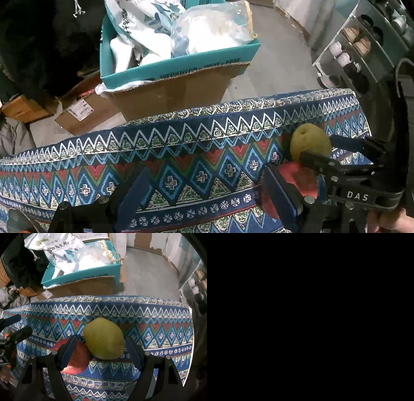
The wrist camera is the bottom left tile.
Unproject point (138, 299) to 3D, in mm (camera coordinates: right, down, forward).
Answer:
(81, -37, 153)

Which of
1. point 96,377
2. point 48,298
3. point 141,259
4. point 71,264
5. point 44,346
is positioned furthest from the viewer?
point 141,259

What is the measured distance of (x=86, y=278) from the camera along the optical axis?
28.7 centimetres

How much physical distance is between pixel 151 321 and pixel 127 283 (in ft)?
1.92

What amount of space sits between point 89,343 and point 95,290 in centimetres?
31.0

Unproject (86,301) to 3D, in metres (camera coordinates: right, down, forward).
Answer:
(-0.030, -0.033, 0.171)

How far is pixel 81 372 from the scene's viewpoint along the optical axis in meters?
0.15

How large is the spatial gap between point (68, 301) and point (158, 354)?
0.25 m

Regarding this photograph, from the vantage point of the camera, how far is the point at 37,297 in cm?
52.1

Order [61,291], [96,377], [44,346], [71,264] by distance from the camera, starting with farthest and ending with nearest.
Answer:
[61,291]
[71,264]
[44,346]
[96,377]

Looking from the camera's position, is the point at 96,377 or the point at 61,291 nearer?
the point at 96,377

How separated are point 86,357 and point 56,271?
41.5cm

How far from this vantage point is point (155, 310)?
0.14 meters

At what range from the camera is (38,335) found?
7.07 inches

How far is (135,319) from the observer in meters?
0.15

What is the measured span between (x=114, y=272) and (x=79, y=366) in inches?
12.20

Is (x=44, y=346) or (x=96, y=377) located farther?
(x=44, y=346)

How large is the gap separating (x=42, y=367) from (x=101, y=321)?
0.10 meters

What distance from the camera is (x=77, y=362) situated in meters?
0.11

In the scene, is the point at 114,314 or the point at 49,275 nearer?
the point at 114,314

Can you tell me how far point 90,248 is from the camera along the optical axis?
22.3 centimetres

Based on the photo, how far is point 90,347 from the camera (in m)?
0.12

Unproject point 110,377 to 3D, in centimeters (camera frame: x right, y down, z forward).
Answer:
(2.3, 13.7, 13.9)
